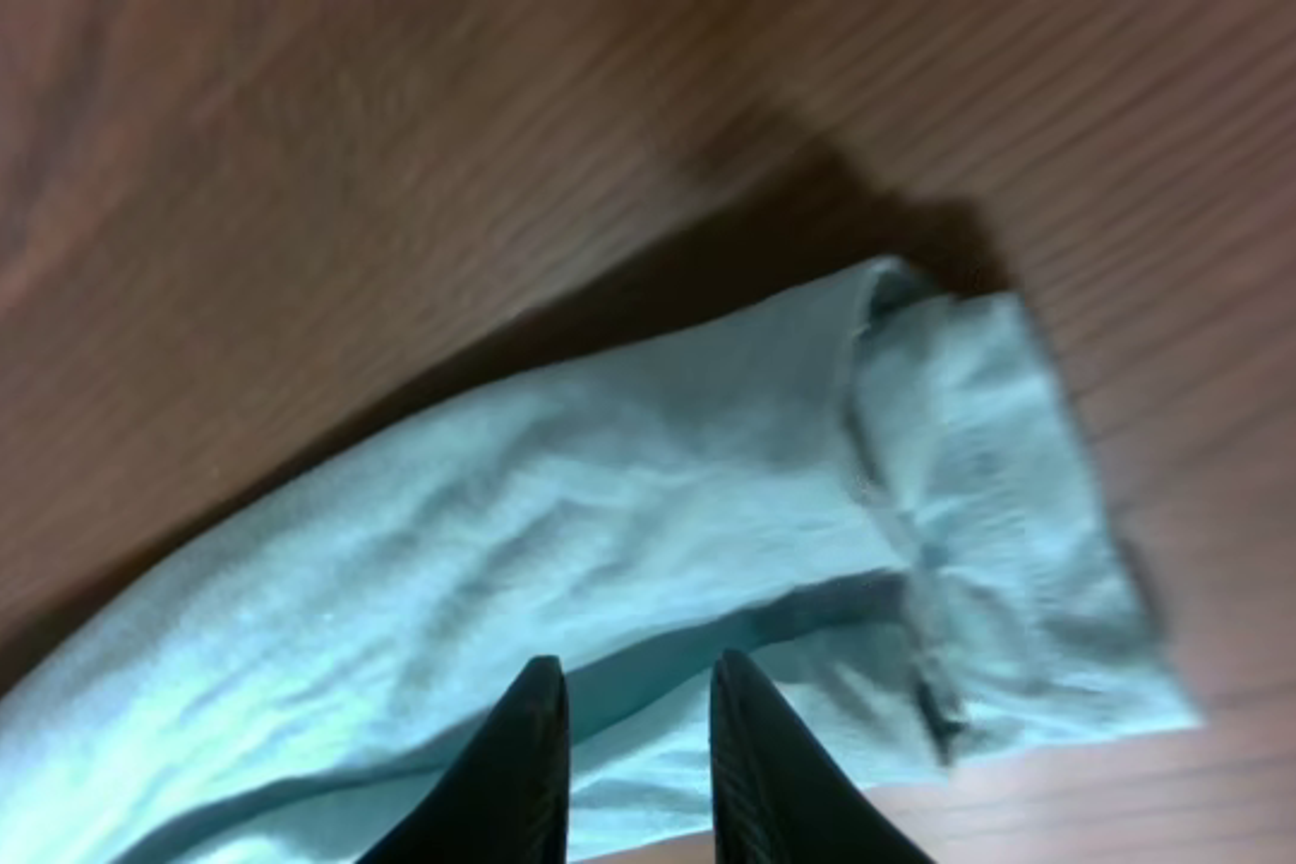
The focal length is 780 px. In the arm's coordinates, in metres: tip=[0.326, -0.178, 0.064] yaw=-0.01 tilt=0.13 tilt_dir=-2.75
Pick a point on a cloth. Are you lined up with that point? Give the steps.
Cloth: at (788, 483)
Where the gripper would land: (673, 466)
Gap right in the picture ≈ 0.021 m
Gap up in the picture ≈ 0.001 m
Picture right, in the arm's axes = (cos(yaw), sin(yaw)) = (cos(-0.01), sin(-0.01)) = (1.000, -0.010)
Picture up, in the arm's axes = (-sin(yaw), cos(yaw)) = (0.010, 1.000)
Move = gap right × picture right + gap up × picture up = 0.021 × (1.000, -0.010) + 0.001 × (0.010, 1.000) = (0.021, 0.001) m
Goal = tip + move = (0.326, -0.178) + (0.021, 0.001) = (0.347, -0.177) m
Distance to move = √(0.021² + 0.001²) = 0.021 m
Lined up (within 0.02 m)? 0.021 ≥ 0.02, so no
